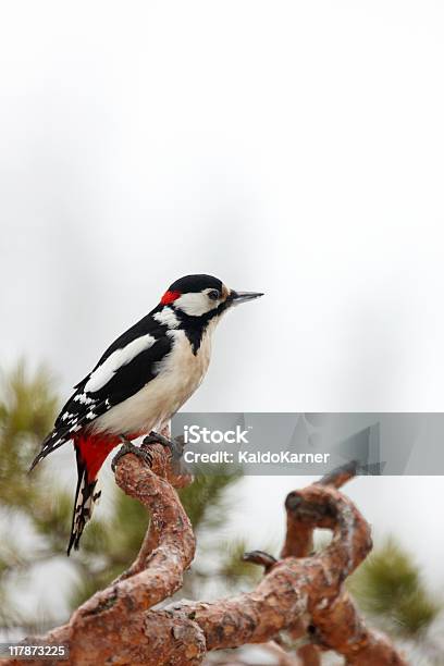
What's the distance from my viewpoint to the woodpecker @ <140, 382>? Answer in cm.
approximately 99 centimetres

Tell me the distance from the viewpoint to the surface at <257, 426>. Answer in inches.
approximately 41 inches

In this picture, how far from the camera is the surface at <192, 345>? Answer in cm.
approximately 101 centimetres

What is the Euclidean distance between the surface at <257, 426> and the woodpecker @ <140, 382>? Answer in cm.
approximately 10 centimetres

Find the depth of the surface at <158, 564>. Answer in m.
approximately 0.81 metres

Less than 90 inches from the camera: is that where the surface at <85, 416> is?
yes

